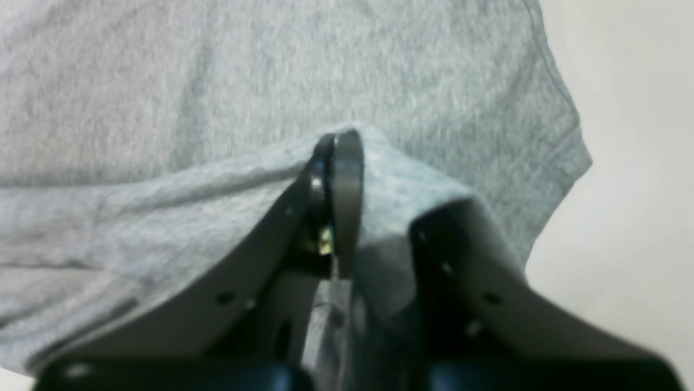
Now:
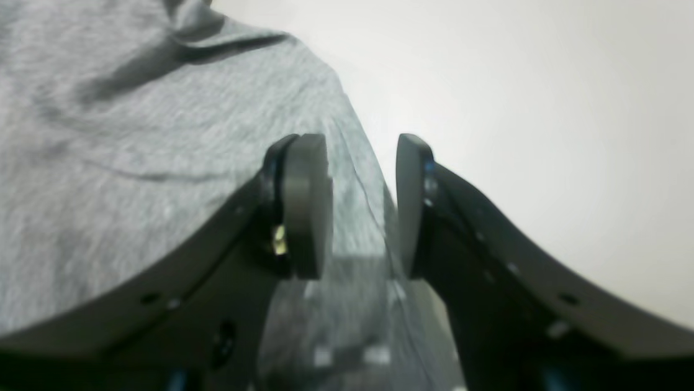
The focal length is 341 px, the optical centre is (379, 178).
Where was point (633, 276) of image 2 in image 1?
[612, 273]
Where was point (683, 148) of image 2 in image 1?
[660, 141]
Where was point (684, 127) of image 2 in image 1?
[661, 119]
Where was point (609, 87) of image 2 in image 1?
[576, 87]
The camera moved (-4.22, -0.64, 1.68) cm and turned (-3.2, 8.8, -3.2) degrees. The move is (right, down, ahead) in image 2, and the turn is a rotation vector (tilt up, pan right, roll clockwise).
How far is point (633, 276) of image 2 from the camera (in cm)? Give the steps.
Match in image 1: (612, 273)
Lens distortion: small
Corrected for the turn = (612, 273) rotated by (3.2, -8.8, 3.2) degrees = (535, 256)
Parallax in x = 535 - 633 = -98 px
Pixels from centre = 535 - 379 = 156 px
Depth = (focal length * move right - pixels from centre * move ahead) / parallax = (341 * (-4.22) - 156 * 1.68) / (-98) = (-1439.02 - 262.08) / (-98) = -1701.1 / (-98) = 17.4 cm
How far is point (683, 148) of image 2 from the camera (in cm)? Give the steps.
Match in image 1: (660, 141)
Lens distortion: small
Corrected for the turn = (660, 141) rotated by (3.2, -8.8, 3.2) degrees = (585, 139)
Parallax in x = 585 - 683 = -98 px
Pixels from centre = 585 - 379 = 206 px
Depth = (focal length * move right - pixels from centre * move ahead) / parallax = (341 * (-4.22) - 206 * 1.68) / (-98) = (-1439.02 - 346.08) / (-98) = -1785.1 / (-98) = 18.2 cm
